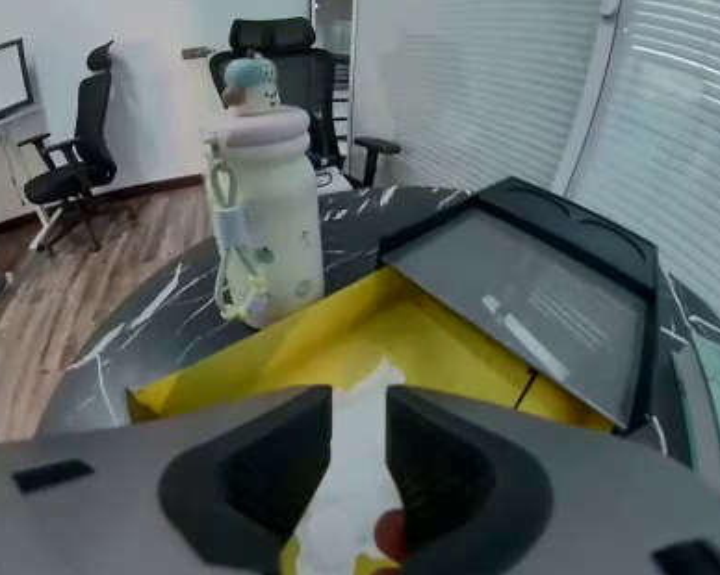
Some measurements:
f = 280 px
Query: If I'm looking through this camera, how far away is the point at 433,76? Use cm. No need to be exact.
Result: 68
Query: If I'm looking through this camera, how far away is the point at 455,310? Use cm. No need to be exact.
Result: 18
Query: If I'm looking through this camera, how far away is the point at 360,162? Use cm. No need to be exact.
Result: 125
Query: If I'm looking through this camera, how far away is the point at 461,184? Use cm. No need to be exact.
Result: 75
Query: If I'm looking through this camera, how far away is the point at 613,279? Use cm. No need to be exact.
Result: 20
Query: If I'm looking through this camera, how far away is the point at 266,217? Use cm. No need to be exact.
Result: 16
